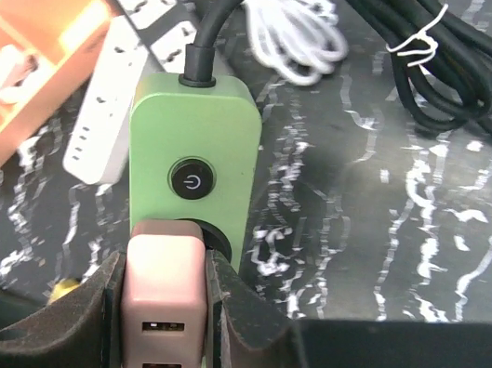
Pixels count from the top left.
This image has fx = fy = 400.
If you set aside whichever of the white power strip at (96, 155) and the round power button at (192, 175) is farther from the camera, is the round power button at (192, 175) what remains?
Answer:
yes
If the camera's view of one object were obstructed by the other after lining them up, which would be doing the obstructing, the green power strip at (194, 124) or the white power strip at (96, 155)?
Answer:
the green power strip
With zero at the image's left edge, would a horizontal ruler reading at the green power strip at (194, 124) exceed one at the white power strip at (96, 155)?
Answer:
yes
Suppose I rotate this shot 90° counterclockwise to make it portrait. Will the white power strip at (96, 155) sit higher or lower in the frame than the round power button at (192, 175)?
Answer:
lower
